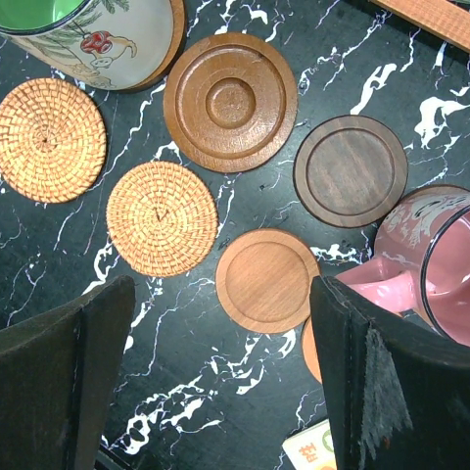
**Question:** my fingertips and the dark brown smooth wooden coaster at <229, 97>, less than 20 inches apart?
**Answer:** yes

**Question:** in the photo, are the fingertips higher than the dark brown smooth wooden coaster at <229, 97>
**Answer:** No.

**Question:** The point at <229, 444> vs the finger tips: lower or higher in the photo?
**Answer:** The point at <229, 444> is lower in the photo.

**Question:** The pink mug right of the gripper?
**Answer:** yes

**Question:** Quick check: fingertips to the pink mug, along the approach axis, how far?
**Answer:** 3.7 inches or so.

